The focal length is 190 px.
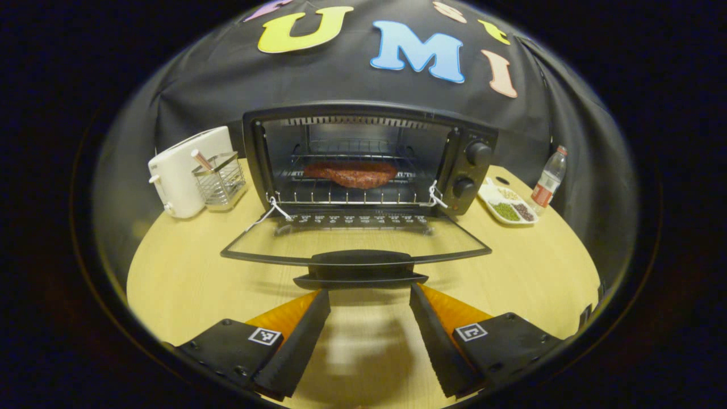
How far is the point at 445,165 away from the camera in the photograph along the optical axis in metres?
0.24

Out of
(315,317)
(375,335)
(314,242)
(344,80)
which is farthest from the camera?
(344,80)

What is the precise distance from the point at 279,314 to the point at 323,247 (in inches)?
6.10

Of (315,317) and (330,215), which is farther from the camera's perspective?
(330,215)

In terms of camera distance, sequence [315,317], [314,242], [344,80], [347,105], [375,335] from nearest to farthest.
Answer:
1. [315,317]
2. [375,335]
3. [347,105]
4. [314,242]
5. [344,80]

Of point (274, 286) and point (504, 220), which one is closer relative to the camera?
point (274, 286)

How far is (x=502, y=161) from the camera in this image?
641mm

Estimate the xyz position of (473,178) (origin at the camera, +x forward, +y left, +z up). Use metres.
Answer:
(0.239, -0.167, 0.050)

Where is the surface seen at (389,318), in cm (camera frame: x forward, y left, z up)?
(16.0, -2.7, -13.7)

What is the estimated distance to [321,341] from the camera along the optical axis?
0.430 feet

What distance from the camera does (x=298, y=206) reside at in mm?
278

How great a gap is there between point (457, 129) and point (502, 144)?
2.170ft

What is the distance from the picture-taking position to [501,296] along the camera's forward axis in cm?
16.6

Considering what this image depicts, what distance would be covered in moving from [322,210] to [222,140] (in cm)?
37.5

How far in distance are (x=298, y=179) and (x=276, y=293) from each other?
21.5 cm

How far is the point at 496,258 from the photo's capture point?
8.94 inches

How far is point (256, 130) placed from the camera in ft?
0.62

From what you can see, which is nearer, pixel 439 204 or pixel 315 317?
pixel 315 317

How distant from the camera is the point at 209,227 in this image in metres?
0.26

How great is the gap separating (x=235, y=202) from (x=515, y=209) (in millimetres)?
642

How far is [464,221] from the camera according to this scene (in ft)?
1.00

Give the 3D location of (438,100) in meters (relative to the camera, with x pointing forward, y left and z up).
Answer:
(0.511, -0.265, 0.434)

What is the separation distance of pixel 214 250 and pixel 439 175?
0.39m
